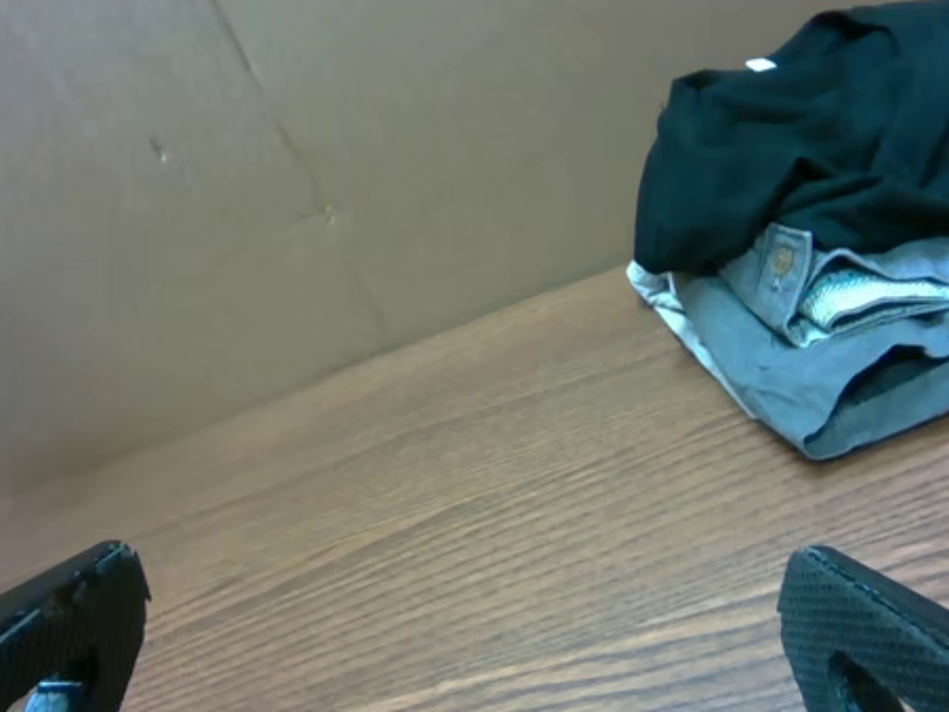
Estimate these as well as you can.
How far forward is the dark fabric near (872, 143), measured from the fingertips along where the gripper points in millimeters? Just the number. 303
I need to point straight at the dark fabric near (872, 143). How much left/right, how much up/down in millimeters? 219 to the right, then 12 up
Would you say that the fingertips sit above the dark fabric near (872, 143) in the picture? no
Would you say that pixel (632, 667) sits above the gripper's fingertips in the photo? no
